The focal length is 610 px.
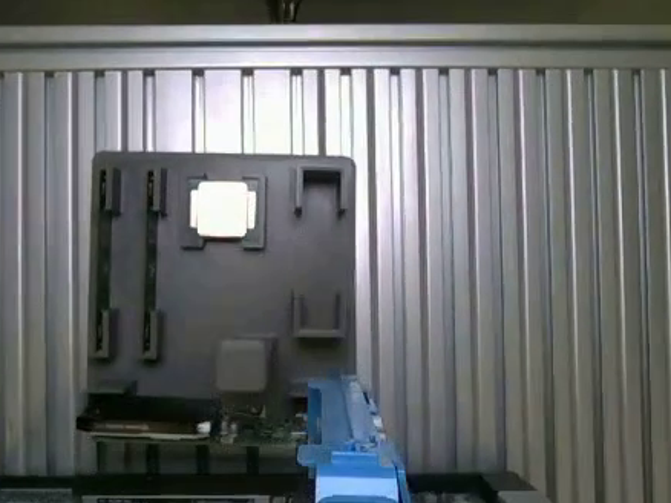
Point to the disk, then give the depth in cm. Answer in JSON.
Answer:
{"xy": [354, 493], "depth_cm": 10.8}

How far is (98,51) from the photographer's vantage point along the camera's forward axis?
48.1 cm

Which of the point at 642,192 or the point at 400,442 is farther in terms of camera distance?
the point at 642,192

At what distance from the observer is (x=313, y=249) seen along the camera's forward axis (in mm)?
469

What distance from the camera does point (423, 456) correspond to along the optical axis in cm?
47.0

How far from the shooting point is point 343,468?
0.117 m

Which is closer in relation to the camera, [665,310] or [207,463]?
[207,463]

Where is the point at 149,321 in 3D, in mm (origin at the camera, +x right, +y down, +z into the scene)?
(-138, 52, 439)

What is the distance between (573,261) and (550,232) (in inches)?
1.18

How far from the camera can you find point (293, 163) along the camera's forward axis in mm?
474

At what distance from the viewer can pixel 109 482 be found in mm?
438

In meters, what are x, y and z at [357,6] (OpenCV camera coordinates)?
(0.047, -0.529, 1.330)

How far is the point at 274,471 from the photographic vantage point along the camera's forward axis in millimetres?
460

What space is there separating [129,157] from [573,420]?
0.408 metres

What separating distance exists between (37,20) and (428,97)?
1140mm

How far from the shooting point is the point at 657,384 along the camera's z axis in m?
0.487

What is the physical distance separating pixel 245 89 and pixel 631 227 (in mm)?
330
